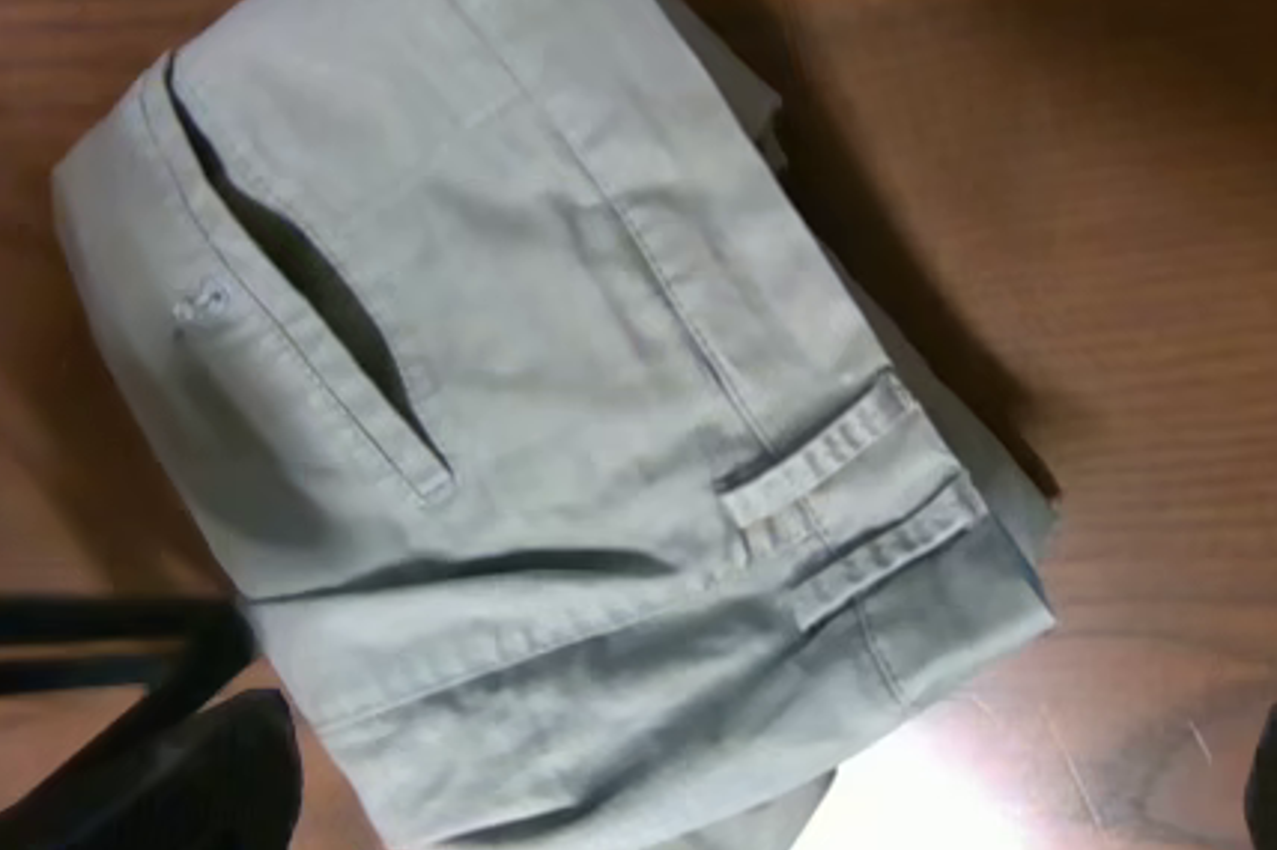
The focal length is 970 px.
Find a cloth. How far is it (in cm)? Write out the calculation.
Location: (619, 556)
Edge pixels: (254, 621), (815, 248)
Size in pixels = √((815 - 254)² + (621 - 248)²) = 674 px
Physical size ≈ 16.9 cm
Depth = focal length · physical size / size in pixels = 970 · 16.9 / 674 = 24.3 cm
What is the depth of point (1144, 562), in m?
0.250
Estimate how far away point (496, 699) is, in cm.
23.4
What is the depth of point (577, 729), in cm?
23.4
